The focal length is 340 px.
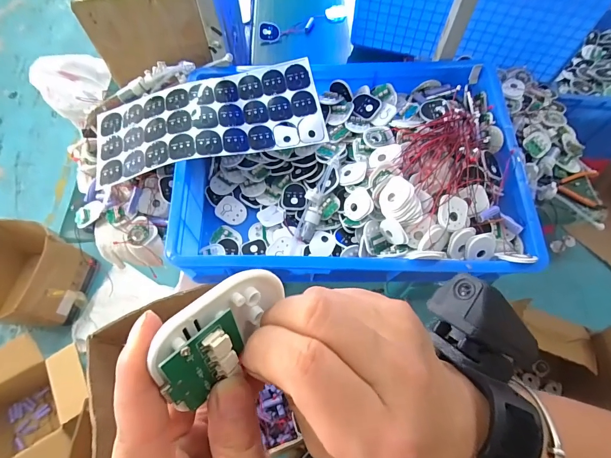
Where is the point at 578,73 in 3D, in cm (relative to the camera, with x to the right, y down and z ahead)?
(81.3, -46.4, 100.1)

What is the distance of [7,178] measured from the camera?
1676 mm

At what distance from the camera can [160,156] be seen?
1.930 ft

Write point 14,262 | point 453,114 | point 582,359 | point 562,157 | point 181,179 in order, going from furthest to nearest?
1. point 14,262
2. point 582,359
3. point 562,157
4. point 453,114
5. point 181,179

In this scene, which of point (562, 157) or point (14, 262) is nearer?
point (562, 157)

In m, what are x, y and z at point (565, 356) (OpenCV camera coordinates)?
(0.807, 0.396, 1.045)

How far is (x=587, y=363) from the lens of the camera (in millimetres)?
1043

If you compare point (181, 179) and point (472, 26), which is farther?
point (472, 26)

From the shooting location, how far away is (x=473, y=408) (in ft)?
0.51

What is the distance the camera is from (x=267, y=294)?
13.7 centimetres

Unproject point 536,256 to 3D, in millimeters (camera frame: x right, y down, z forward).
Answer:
(365, 43, 532)

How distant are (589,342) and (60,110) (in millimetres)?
1867

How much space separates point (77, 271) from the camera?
1346 millimetres

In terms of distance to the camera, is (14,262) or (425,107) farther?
(14,262)

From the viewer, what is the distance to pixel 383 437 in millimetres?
103

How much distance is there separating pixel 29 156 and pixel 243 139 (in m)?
1.79

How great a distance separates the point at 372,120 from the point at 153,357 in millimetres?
630

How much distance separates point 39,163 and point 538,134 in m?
2.17

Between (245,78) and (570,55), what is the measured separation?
731 millimetres

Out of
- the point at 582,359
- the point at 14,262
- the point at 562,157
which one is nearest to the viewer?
the point at 562,157

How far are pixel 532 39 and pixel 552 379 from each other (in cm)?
110.9

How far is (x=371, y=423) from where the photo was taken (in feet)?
0.34

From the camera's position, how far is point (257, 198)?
0.67m
